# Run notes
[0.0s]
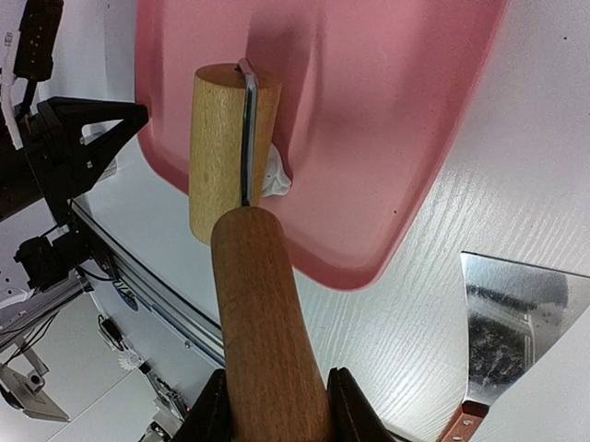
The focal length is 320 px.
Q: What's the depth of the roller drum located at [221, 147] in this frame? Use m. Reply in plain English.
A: The photo places the roller drum located at [221, 147] at a depth of 0.140 m.
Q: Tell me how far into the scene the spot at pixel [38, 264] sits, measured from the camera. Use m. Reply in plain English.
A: The camera is separated from the spot at pixel [38, 264] by 0.398 m.
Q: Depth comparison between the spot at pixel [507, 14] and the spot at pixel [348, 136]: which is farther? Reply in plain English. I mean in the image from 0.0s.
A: Given the spot at pixel [507, 14] and the spot at pixel [348, 136], the farther one from the lens is the spot at pixel [348, 136].
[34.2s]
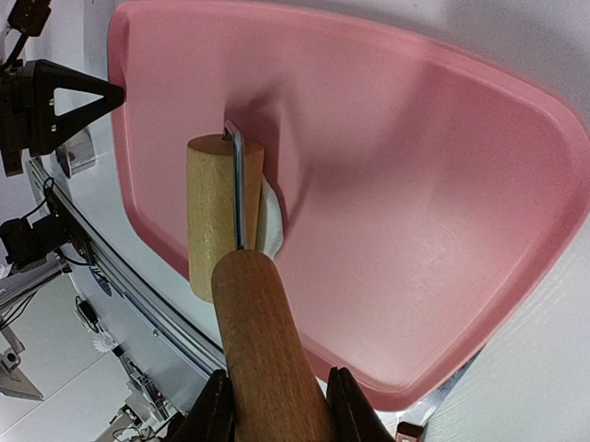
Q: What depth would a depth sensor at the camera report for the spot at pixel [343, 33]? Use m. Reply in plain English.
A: The spot at pixel [343, 33] has a depth from the camera of 0.114 m.
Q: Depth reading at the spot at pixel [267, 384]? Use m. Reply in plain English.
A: From where the picture was taken, the spot at pixel [267, 384] is about 0.078 m away.
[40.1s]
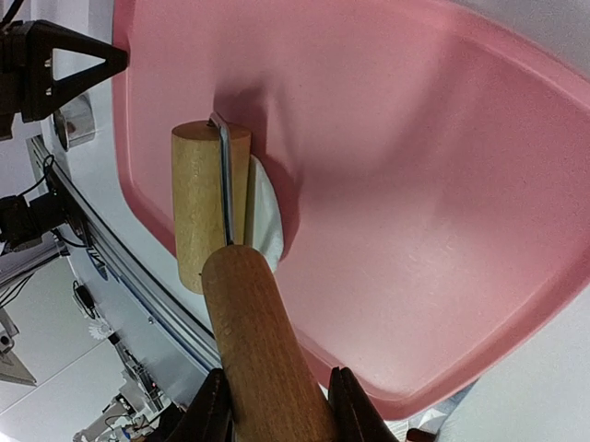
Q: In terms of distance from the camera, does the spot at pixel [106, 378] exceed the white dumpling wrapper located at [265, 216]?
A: Yes.
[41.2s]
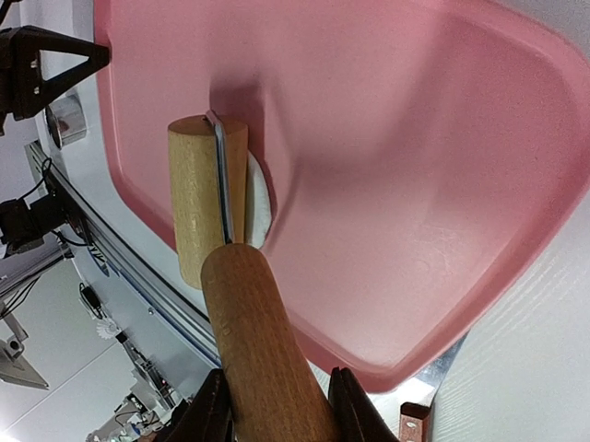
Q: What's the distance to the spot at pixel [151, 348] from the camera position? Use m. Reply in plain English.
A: The depth at the spot at pixel [151, 348] is 0.614 m.
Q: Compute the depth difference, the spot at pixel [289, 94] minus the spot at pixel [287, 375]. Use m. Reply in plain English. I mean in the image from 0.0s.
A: Along the depth axis, the spot at pixel [289, 94] lies beyond the spot at pixel [287, 375] by 0.087 m.
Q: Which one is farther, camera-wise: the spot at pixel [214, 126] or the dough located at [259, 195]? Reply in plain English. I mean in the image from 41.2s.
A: Of the spot at pixel [214, 126] and the dough located at [259, 195], the more distant from the viewpoint is the dough located at [259, 195].
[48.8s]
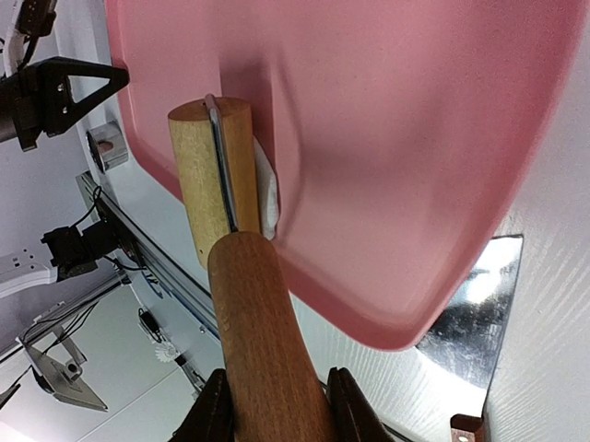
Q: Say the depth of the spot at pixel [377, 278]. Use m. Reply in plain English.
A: In camera coordinates, the spot at pixel [377, 278] has a depth of 0.152 m.
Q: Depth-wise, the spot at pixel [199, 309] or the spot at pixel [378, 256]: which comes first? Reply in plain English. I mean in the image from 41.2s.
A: In the comparison between the spot at pixel [199, 309] and the spot at pixel [378, 256], the closer to the camera is the spot at pixel [378, 256].
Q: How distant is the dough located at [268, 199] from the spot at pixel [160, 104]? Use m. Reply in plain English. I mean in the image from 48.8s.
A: From the spot at pixel [160, 104] to the dough located at [268, 199] it is 0.131 m.
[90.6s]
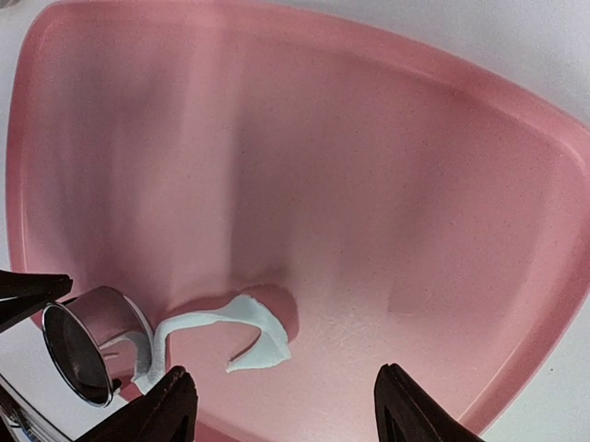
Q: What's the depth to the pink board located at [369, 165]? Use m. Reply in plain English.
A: Measured from the camera, the pink board located at [369, 165] is 0.105 m away.
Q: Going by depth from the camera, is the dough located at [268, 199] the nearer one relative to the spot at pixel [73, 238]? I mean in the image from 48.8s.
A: Yes.
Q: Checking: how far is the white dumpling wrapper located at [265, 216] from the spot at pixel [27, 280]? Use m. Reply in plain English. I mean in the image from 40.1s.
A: The actual distance between the white dumpling wrapper located at [265, 216] and the spot at pixel [27, 280] is close to 0.828 m.
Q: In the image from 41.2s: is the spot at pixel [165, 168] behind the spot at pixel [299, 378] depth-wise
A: Yes.
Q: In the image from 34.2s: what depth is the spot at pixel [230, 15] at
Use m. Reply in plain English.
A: The camera is separated from the spot at pixel [230, 15] by 0.137 m.
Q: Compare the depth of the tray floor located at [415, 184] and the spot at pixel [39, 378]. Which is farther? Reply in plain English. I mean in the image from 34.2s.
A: As for the tray floor located at [415, 184] and the spot at pixel [39, 378], the farther away is the spot at pixel [39, 378].
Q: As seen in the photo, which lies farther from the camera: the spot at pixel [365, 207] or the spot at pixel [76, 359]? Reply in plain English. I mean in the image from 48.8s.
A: Of the spot at pixel [365, 207] and the spot at pixel [76, 359], the camera is farther from the spot at pixel [76, 359].
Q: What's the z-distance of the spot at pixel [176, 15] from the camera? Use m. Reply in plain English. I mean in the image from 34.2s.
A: The camera is separated from the spot at pixel [176, 15] by 0.155 m.
